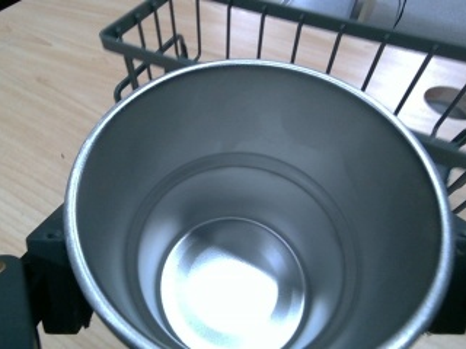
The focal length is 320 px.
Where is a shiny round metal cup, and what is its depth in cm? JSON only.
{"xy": [258, 213], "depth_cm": 11.7}
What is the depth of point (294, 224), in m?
0.104
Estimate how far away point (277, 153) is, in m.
0.092
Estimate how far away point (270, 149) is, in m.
0.092
